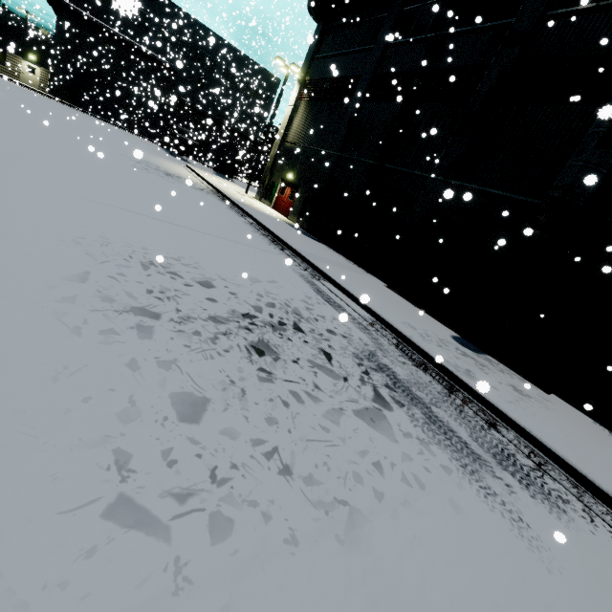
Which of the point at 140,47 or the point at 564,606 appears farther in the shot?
the point at 140,47

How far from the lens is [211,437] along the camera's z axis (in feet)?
9.52

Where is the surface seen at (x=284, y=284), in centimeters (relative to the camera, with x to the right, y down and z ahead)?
(-59, -59, 834)

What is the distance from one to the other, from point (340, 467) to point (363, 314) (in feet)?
19.0

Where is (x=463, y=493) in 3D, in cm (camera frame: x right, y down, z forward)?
(191, 228, 371)

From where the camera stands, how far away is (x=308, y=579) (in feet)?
7.15

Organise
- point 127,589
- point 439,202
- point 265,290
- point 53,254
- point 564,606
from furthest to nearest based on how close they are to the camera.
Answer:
1. point 439,202
2. point 265,290
3. point 53,254
4. point 564,606
5. point 127,589

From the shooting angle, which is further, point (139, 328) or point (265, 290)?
point (265, 290)

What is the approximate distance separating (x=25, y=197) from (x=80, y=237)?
6.26 ft

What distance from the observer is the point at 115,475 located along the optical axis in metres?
2.26

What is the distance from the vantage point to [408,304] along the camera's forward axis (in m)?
12.0

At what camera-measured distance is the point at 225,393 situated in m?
3.53

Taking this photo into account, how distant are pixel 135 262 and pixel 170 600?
517 cm

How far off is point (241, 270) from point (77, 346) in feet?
16.0

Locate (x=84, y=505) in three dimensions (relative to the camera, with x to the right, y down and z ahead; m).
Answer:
(-1.46, 1.31, 2.01)

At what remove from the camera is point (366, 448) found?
12.1ft

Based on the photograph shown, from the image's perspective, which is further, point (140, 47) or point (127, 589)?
point (140, 47)

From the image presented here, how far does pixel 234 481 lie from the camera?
8.57ft

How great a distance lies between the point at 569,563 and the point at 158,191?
14.8 metres

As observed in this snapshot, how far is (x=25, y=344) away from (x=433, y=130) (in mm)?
10182

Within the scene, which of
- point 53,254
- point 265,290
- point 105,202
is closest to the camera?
point 53,254

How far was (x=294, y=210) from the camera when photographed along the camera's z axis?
70.4 feet

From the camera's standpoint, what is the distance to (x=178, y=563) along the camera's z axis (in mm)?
1951
